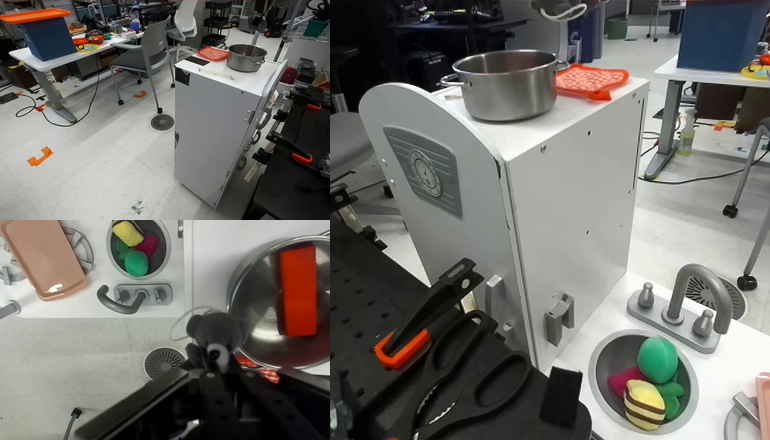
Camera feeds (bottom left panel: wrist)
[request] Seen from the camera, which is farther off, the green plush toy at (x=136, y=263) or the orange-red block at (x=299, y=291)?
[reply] green plush toy
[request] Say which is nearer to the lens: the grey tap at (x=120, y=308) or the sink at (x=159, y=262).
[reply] grey tap
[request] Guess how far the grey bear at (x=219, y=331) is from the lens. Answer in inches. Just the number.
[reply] 6.0
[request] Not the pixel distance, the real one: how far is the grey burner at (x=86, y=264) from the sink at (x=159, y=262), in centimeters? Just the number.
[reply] 19.3
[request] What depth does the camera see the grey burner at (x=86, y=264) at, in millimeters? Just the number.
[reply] 641
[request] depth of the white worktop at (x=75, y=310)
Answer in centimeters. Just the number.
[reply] 71.1
